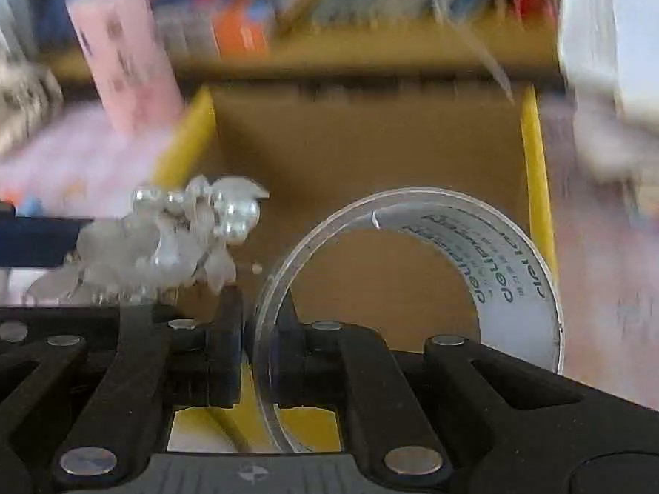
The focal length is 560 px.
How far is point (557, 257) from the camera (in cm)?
36.8
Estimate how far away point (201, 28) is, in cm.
62.2
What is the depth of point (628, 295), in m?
0.324
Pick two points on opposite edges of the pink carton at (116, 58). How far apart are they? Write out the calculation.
Physical span ~ 7.9 cm
Edges: (89, 68), (160, 43)
Apparent span = sqrt((160 - 89)**2 + (68 - 43)**2) = 75 px
